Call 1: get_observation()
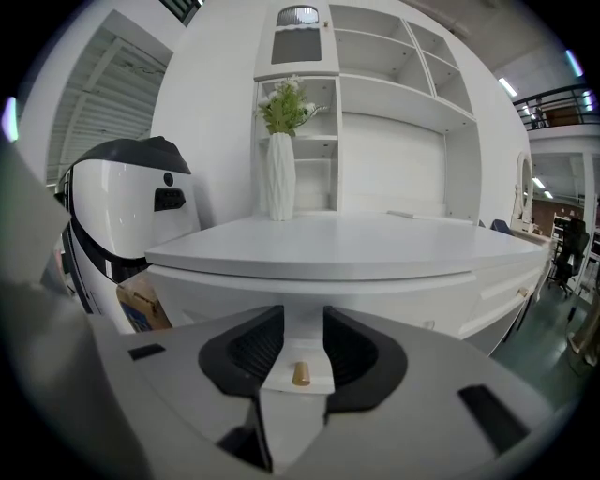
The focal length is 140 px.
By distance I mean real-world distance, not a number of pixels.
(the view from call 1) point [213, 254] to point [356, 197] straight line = 66.6 centimetres
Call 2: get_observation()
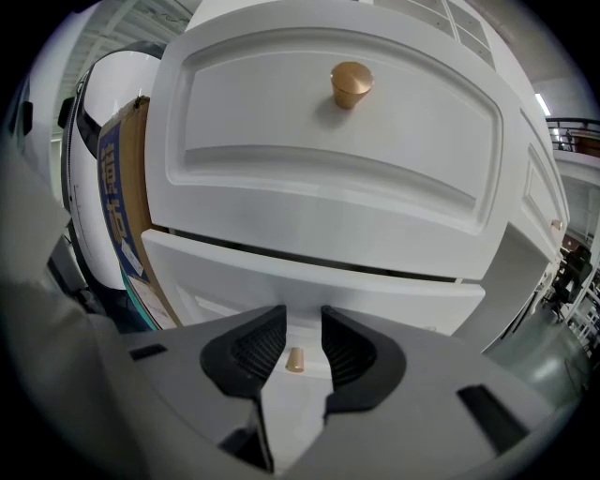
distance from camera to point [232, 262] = 10.6 centimetres
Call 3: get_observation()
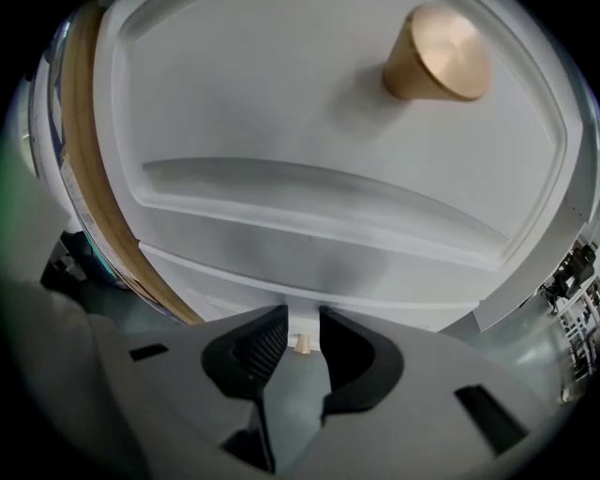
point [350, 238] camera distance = 6.0 centimetres
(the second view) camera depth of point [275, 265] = 10.5 centimetres
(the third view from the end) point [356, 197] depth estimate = 65.3 centimetres
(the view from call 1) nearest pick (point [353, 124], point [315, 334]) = Point [315, 334]
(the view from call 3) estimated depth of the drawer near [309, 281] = 8.3 centimetres
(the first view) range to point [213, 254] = 12.1 centimetres
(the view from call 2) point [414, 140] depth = 6.3 centimetres
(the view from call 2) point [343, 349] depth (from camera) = 7.5 centimetres
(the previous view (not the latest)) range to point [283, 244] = 10.0 centimetres
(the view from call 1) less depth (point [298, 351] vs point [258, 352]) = Point [258, 352]
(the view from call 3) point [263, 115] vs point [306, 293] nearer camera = Point [263, 115]
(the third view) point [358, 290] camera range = 8.2 centimetres
